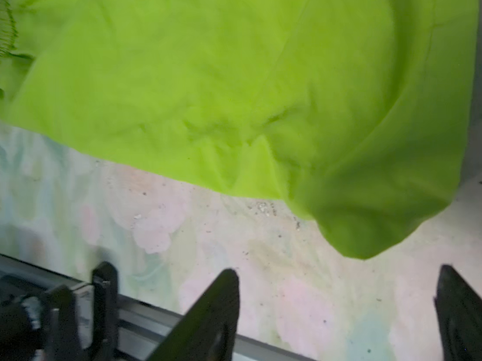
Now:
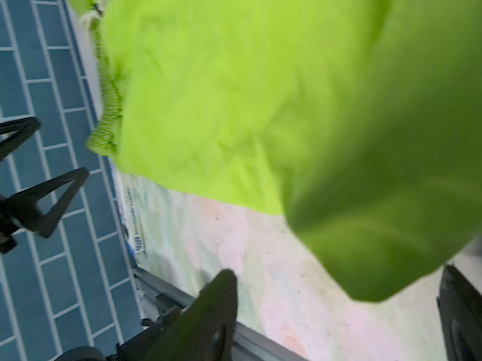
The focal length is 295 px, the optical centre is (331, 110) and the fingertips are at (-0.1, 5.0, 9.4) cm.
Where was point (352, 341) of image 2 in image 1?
[285, 308]
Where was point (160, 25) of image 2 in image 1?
out of view
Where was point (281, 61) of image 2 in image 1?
[294, 74]
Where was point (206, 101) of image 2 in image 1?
[175, 77]
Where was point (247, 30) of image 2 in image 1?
[249, 31]
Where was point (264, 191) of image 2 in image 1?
[239, 175]
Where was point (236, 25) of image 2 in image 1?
[236, 21]
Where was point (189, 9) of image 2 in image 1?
out of view
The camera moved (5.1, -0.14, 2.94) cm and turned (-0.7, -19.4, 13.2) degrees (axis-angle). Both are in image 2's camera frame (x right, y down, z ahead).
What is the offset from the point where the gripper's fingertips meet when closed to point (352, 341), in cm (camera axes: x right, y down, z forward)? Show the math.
In image 1: (285, 308)
Lens distortion: small
Corrected for the turn = (285, 308) rotated by (0.7, 19.4, -13.2) degrees = (433, 303)
Disparity in x = 433 − 352 = 81 px
Pixels from centre = 433 − 331 = 102 px
Depth = (focal length × move right − pixels from centre × move ahead) / disparity = (295 × 5.1 − 102 × 2.94) / 81 = (1504.5 − 299.88) / 81 = 1204.62 / 81 = 14.9 cm
Right of the camera ≈ 1.0 cm
Down from the camera ≈ 10.9 cm
Offset = (right, down, depth) − fingertips = (1.0, 10.9, 14.9) − (-0.1, 5.0, 9.4) = (1.1, 5.9, 5.5) cm
Between the fingers? no
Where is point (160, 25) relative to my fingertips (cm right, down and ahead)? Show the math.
In image 1: out of view, so can't triangulate
Estimated depth ≈ 22.7 cm
Right of the camera ≈ -13.2 cm
Down from the camera ≈ -6.1 cm
Offset = (right, down, depth) − fingertips = (-13.2, -6.1, 22.7) − (-0.1, 5.0, 9.4) = (-13.1, -11.1, 13.3) cm
Between the fingers? no
